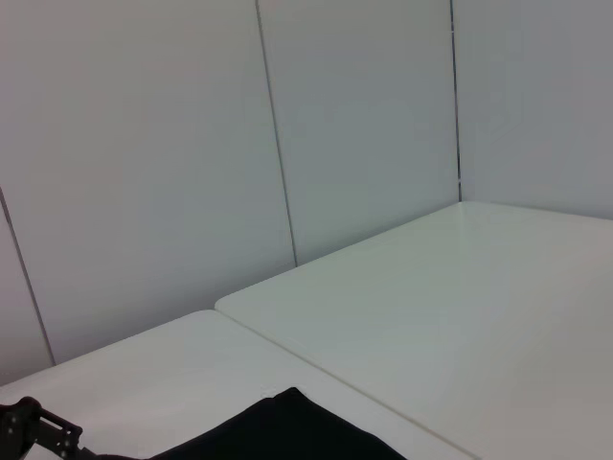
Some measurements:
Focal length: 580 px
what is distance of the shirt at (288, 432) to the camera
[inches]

21.0in.

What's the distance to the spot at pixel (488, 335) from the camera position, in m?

0.661m.

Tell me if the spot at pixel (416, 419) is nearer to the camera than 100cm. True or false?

True.

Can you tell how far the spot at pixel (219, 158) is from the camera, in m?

0.869m.

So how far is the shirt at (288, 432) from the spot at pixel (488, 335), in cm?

26.3cm.

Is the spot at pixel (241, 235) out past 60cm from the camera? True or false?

True.

